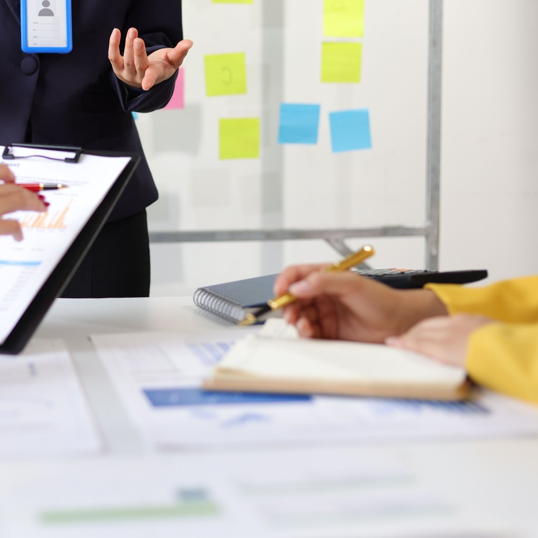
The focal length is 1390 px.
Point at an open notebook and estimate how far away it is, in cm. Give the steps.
Location: (332, 369)
Edges: (221, 358), (466, 379)
Size in the image = sqrt((466 - 221)^2 + (379 - 358)^2) = 246 px
Real size ≈ 19.9 cm
Distance = focal length * real size / size in the image = 1390 * 19.9 / 246 = 112.4 cm
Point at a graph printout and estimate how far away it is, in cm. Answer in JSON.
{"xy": [7, 260], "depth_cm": 134.8}
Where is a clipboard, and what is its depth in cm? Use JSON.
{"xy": [59, 270], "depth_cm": 131.1}
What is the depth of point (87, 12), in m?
1.778
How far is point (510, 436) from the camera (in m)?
1.025
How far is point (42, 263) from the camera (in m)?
1.324
